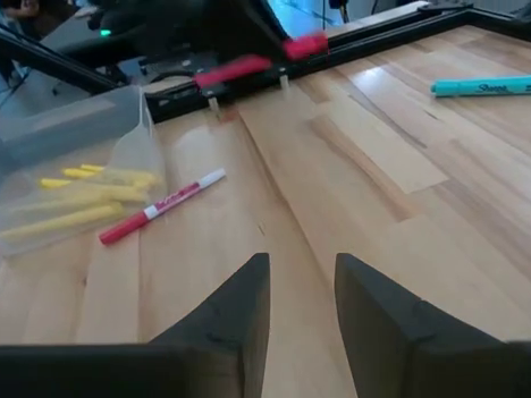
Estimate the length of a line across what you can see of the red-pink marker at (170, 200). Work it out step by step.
Physical size ~ 13.8 cm
Opposite edges: (101, 242), (224, 169)
Size in pixels = sqrt((224 - 101)**2 + (242 - 169)**2) = 143 px
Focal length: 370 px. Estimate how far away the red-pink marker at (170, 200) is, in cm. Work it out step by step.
Distance from the camera = focal length * physical size / size in pixels = 370 * 13.8 / 143 = 35.7 cm
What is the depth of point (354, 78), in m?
0.502
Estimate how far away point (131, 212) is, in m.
0.374
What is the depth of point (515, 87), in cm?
38.2
